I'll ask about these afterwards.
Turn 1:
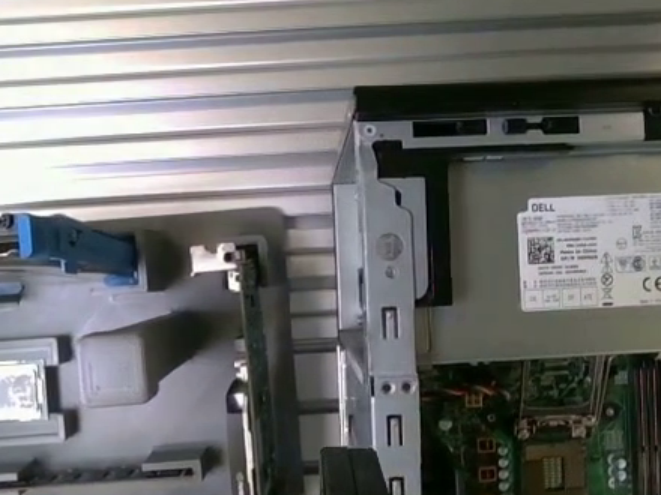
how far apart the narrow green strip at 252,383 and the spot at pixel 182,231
0.12 m

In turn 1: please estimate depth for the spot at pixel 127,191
0.38 m

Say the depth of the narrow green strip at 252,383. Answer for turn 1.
0.30 m

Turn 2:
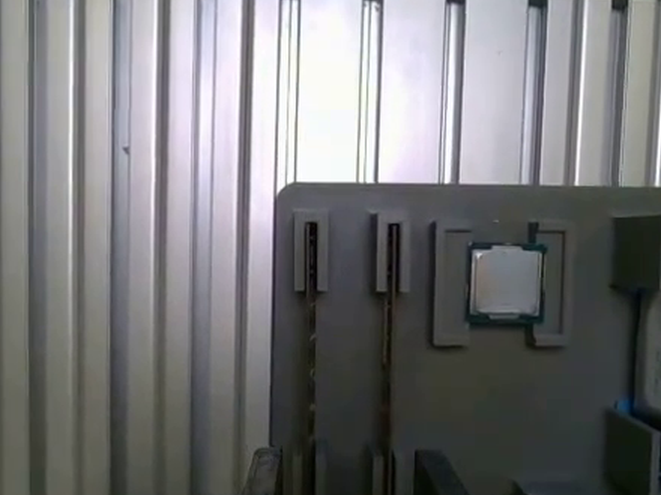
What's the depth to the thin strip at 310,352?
0.28 m

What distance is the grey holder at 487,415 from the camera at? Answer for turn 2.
0.28 m

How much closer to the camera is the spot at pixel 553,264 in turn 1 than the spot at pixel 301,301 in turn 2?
0.05 m

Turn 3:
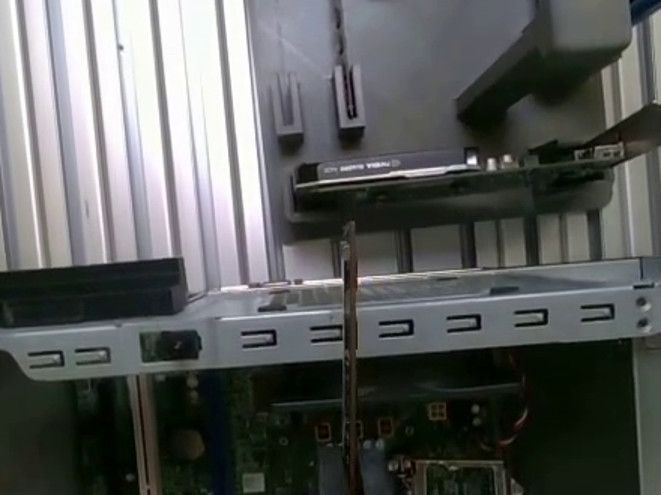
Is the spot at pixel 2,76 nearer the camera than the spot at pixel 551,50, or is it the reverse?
the spot at pixel 551,50

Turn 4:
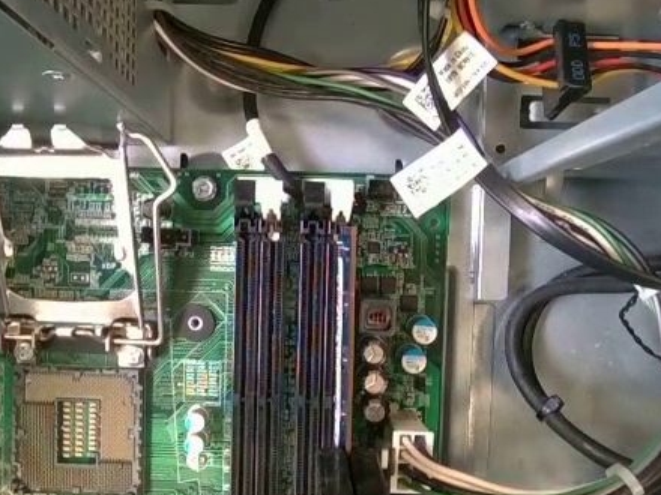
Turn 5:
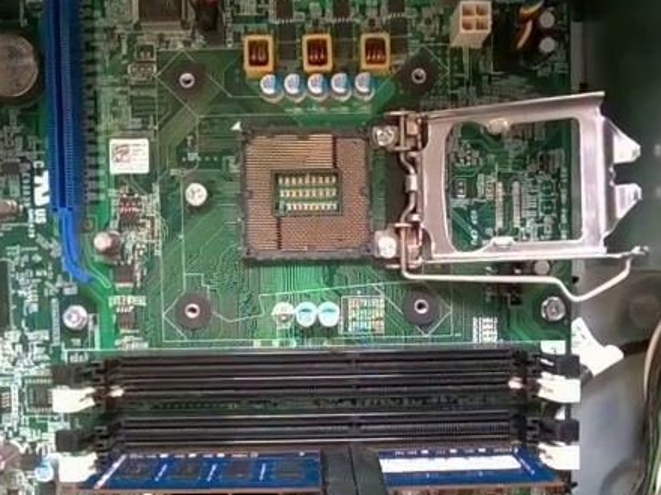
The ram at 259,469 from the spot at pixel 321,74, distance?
0.13 m

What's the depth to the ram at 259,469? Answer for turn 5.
0.18 m

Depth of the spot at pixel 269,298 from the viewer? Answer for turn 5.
0.19 m

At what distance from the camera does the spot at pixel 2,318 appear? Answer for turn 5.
0.19 m

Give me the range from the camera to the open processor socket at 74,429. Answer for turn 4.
0.19 m

